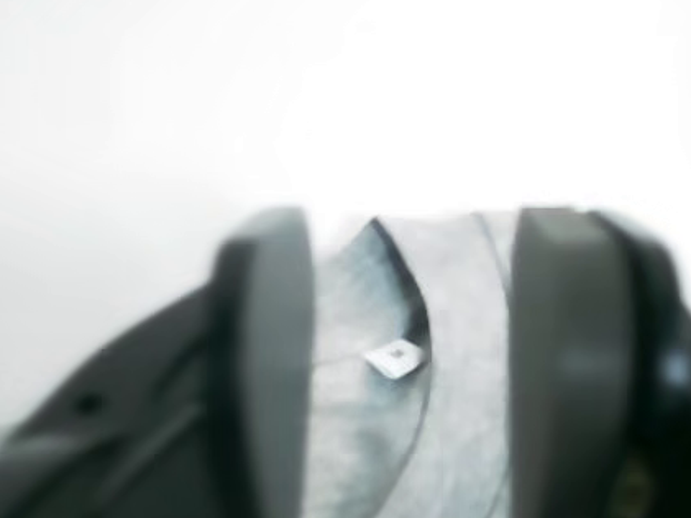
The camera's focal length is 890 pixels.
What's the camera's distance to the spot at column 371, row 161 (inches)? Approximately 9.5 inches
Not the pixel distance, the real one: how far is the spot at column 509, row 5 from the spot at column 371, row 161 (inches)? Approximately 2.6 inches
does the spot at column 486, row 17 exceed 15 inches in distance from the camera
Answer yes or no. No
Depth to the spot at column 233, row 35, please. Report lengths in inches. Approximately 10.5 inches
Depth to the spot at column 455, row 74, please. Report lengths in inches. Approximately 10.0 inches
